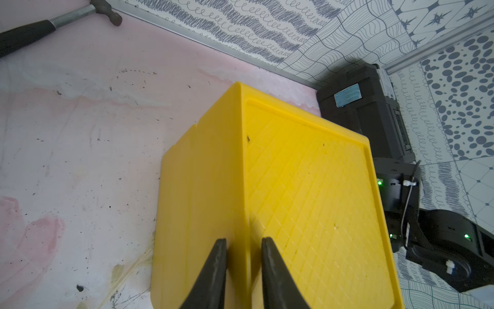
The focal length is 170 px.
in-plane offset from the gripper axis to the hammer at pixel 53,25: left: 10 inches; up: 5 inches
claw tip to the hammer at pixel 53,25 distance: 14 inches
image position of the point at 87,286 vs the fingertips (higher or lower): lower
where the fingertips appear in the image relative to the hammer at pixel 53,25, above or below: below
